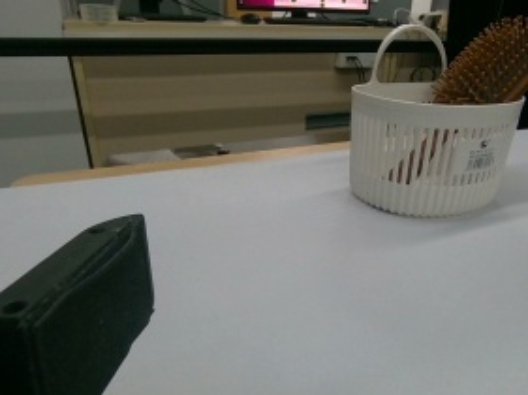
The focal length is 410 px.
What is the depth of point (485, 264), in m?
0.299
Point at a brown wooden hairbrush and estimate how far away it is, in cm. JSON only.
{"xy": [496, 66], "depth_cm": 38.3}
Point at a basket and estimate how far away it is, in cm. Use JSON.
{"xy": [427, 149], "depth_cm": 33.2}
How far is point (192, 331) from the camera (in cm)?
22.6
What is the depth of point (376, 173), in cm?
36.3
